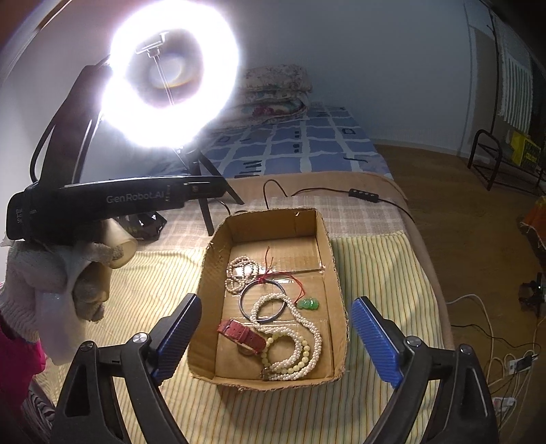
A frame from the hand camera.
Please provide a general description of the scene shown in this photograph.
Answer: The photograph shows an indoor room in which an open brown box containing beaded strands and other small items rests on a striped cloth. Parts of a dark gripper and a gloved hand are visible in the foreground, and a bright ring-shaped light stands nearby. A bed with a blue patterned cover and a brown floor can be seen in the background.
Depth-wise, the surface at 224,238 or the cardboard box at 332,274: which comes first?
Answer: The cardboard box at 332,274.
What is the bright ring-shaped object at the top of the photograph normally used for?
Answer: It is normally used to provide even lighting for photography or video recording.
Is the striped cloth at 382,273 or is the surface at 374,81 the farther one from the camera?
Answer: The surface at 374,81.
